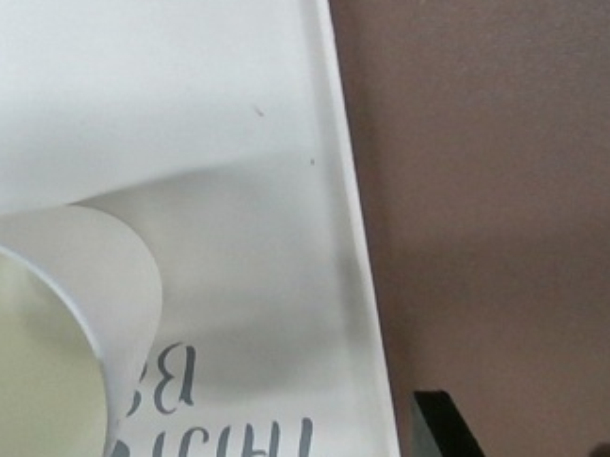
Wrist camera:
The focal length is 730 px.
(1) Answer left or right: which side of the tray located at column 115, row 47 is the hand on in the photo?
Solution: right
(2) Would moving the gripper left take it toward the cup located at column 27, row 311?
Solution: yes
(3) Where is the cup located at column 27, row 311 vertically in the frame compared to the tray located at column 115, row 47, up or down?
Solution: down
